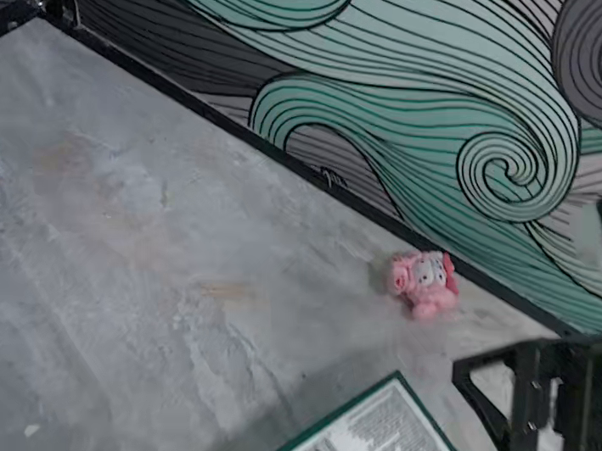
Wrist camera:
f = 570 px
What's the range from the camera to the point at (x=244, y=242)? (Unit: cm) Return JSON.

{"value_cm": 56.5}

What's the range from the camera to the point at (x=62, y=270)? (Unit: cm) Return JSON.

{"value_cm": 51.8}

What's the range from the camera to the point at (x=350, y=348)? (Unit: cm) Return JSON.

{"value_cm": 51.8}

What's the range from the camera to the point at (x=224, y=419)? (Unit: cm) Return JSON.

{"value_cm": 46.4}

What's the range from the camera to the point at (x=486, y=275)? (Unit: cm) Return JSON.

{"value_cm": 63.8}

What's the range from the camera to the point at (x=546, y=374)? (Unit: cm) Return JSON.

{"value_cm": 26.8}

